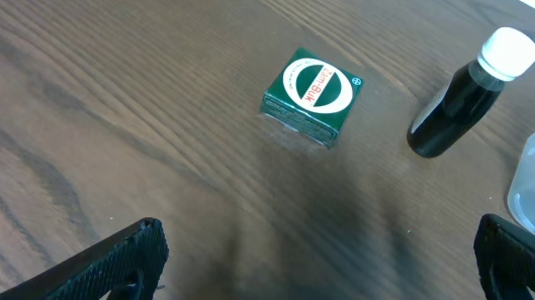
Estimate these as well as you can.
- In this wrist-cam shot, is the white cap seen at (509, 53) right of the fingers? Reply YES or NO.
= YES
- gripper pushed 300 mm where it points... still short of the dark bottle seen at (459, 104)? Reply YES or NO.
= NO
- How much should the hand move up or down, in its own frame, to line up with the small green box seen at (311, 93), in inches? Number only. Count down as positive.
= 0.8
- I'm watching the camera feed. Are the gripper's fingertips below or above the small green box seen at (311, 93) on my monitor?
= below
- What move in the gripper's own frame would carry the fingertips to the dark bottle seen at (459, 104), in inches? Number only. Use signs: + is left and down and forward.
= [-4.1, 0.8, 5.7]
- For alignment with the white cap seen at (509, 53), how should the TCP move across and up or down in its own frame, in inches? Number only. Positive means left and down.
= [-4.8, -0.8]
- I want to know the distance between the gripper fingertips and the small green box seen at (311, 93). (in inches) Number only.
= 6.5
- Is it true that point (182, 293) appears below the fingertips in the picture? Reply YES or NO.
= YES
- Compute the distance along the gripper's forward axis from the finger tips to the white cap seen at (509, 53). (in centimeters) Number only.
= 12.9
